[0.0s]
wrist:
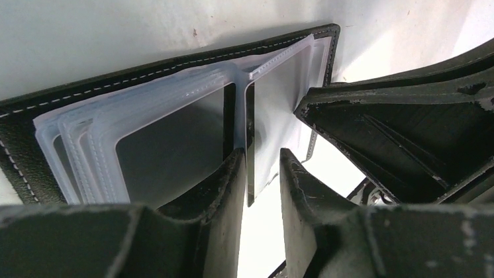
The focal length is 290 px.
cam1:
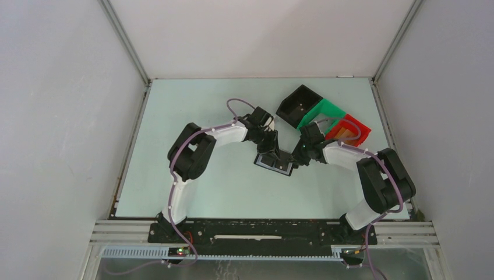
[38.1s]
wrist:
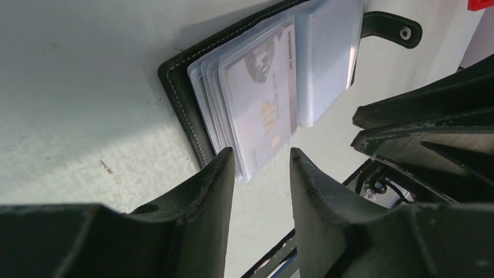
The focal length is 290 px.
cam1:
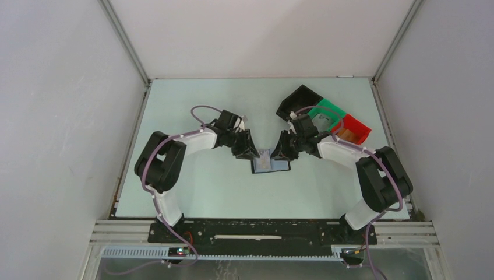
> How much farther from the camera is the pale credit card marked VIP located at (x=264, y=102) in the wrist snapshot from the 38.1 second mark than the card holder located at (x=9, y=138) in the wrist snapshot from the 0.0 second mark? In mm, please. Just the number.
89
